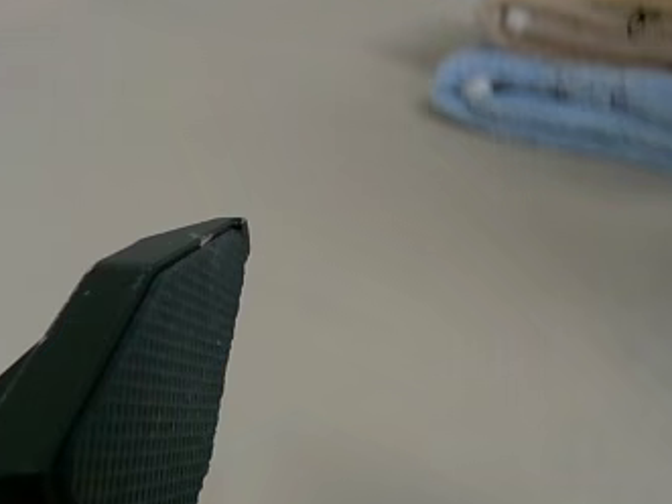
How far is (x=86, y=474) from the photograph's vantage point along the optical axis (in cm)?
6.6

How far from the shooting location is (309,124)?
38.5cm

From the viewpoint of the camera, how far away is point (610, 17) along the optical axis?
400mm

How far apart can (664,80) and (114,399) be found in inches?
15.09

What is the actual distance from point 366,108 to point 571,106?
10.7 centimetres

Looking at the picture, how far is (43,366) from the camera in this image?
0.069 meters

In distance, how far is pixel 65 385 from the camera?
6.7 cm

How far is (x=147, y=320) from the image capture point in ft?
0.245

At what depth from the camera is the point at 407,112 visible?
0.416 meters

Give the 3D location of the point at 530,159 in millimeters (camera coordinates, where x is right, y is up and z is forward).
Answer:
(96, 45, 386)

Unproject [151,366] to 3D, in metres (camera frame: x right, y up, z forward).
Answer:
(-0.016, -0.010, 0.075)

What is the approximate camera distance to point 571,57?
410 mm

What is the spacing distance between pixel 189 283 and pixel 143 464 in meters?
0.019

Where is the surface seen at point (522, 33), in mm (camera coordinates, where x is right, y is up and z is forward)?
(99, 116, 413)

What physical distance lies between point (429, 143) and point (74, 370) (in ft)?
1.076

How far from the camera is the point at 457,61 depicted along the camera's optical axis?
0.419m
